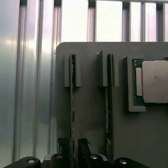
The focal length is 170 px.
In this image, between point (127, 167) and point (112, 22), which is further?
point (112, 22)

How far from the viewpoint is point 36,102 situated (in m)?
0.180

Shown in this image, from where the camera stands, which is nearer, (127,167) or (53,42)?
(127,167)

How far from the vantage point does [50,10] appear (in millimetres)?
187

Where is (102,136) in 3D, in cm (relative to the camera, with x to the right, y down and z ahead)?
(2.0, 5.6, 18.0)

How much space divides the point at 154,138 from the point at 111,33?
0.124 meters

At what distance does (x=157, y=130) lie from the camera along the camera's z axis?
0.616ft

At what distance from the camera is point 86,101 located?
0.180 meters

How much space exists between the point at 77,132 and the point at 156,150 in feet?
0.287

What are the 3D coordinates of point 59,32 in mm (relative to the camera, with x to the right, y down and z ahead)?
(-29, -59, 188)

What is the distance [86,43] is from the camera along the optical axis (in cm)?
18.4

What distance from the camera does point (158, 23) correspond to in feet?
0.668

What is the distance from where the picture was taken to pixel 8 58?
0.583 feet

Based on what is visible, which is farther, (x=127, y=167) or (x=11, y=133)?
(x=11, y=133)

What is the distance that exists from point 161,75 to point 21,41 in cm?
15.4

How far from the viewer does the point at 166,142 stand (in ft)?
0.619

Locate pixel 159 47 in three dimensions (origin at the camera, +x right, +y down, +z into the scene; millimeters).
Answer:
(83, -40, 193)

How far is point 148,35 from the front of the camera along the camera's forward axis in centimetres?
19.9

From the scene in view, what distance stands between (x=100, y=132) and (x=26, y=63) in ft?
0.364

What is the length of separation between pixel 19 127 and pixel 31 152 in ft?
0.102

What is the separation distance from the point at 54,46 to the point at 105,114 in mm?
93
